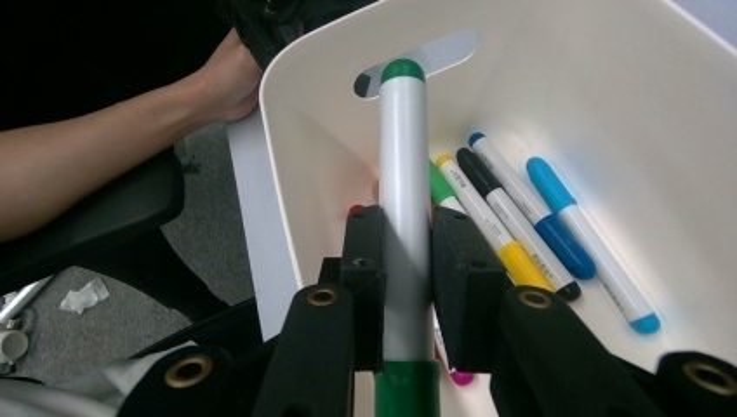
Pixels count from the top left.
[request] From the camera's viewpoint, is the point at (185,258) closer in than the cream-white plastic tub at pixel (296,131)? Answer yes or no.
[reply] no
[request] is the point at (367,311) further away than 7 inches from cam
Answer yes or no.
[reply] no
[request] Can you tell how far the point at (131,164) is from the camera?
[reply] approx. 34.3 centimeters
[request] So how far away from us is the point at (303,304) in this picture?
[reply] approx. 6.8 centimeters
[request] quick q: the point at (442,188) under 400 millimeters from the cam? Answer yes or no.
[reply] yes
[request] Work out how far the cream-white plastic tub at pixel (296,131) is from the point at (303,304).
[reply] approx. 16.6 centimeters
